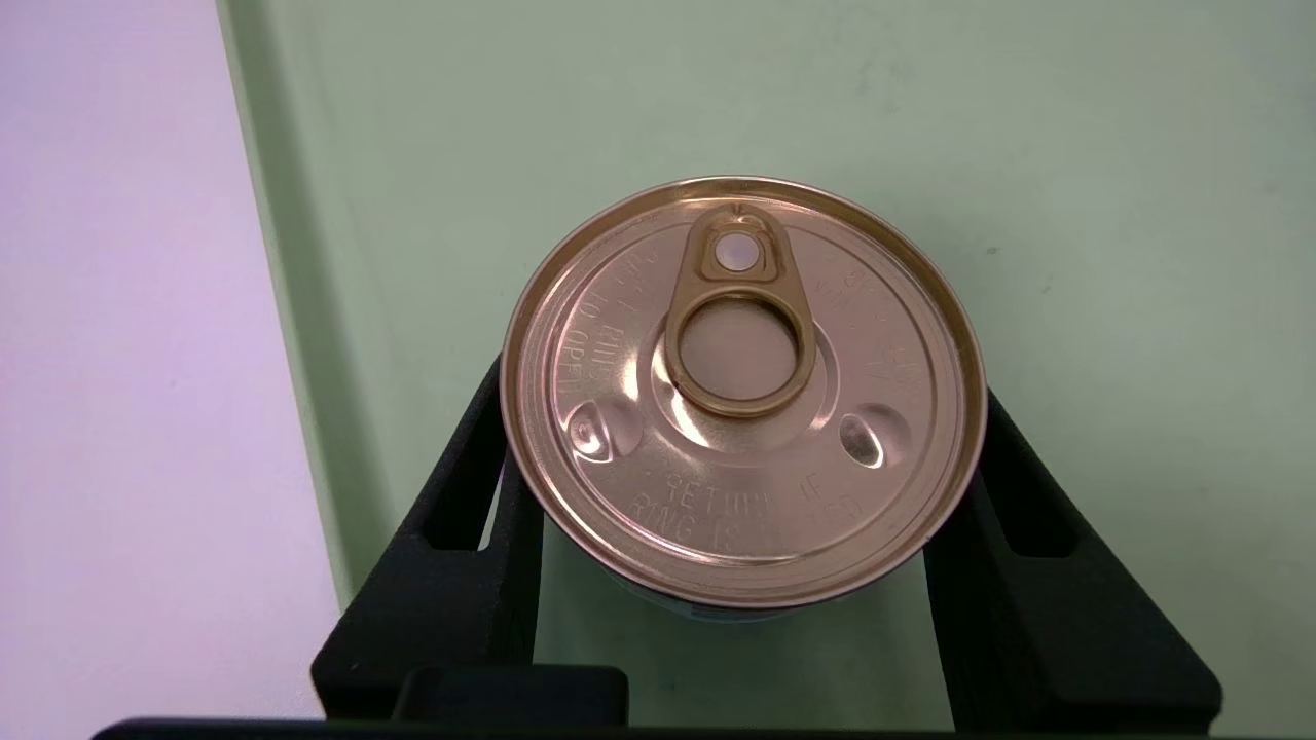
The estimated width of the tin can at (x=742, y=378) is 64 millimeters.
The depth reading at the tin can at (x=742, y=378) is 88 millimeters.
